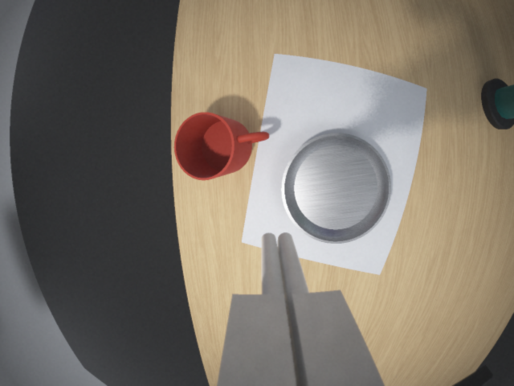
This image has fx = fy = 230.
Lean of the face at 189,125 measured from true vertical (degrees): 1
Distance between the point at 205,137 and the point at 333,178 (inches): 8
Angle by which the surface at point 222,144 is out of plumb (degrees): 90
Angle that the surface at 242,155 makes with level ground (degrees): 90
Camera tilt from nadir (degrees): 18
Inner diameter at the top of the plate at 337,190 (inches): 6
